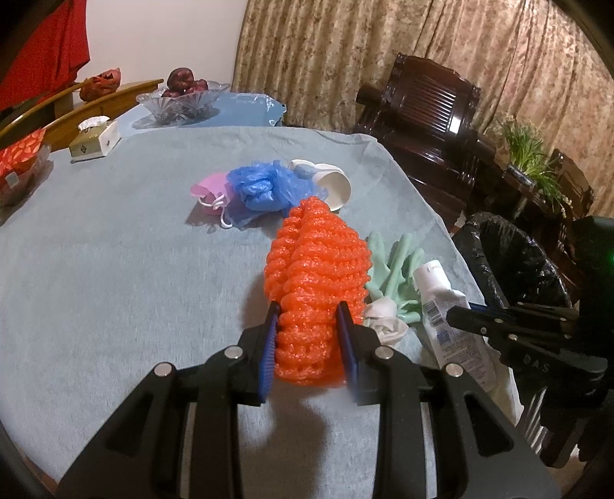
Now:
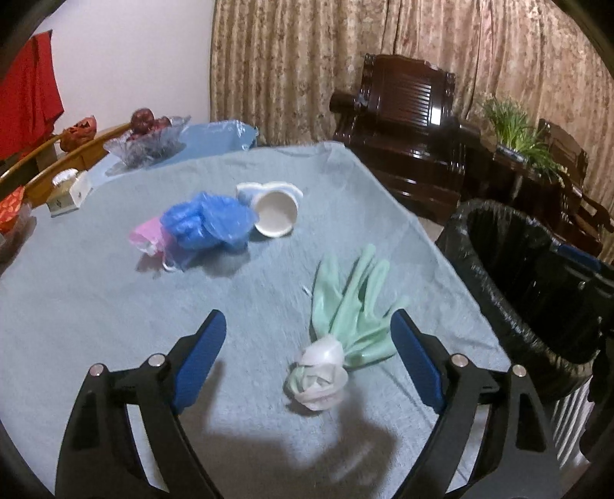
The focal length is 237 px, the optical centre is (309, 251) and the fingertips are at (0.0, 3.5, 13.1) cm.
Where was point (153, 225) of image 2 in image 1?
[216, 182]
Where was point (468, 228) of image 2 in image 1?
[479, 235]
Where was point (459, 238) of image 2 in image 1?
[473, 240]
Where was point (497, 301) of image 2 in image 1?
[498, 295]
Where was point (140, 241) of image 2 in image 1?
[203, 195]
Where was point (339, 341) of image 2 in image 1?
[395, 302]
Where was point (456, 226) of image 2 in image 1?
[471, 231]
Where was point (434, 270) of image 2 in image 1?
[452, 263]
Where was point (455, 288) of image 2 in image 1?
[468, 280]
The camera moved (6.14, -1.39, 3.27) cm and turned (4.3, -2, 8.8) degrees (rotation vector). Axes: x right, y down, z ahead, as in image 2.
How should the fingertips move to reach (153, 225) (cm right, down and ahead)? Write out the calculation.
Same point in image 1: (216, 182)
Lens distortion: too large to triangulate
Depth by eye: about 19.9 cm
Right of the camera: about -15.7 cm
Down from the camera: about -2.6 cm
Offset = (right, down, depth) - fingertips = (-15.7, -2.6, 19.9) - (0.0, 3.5, 13.1) = (-15.7, -6.1, 6.8) cm
Between the fingers? no
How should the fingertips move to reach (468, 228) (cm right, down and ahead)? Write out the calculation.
Same point in image 1: (479, 235)
Lens distortion: too large to triangulate
Depth by eye: about 26.2 cm
Right of the camera: about 21.3 cm
Down from the camera: about -3.1 cm
Offset = (right, down, depth) - fingertips = (21.3, -3.1, 26.2) - (0.0, 3.5, 13.1) = (21.3, -6.6, 13.1) cm
Between the fingers? no
